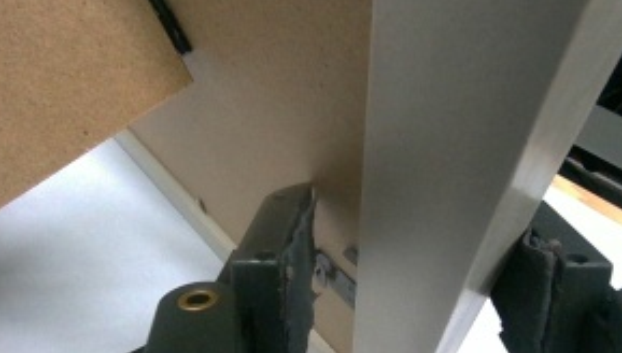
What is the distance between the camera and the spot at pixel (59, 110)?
10.4 centimetres
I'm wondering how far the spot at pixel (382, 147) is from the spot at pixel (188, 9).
6.0 centimetres
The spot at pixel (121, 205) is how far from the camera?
23.7 centimetres
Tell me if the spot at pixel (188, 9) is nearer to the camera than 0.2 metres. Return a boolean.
true
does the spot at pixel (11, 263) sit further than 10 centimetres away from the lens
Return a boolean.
true
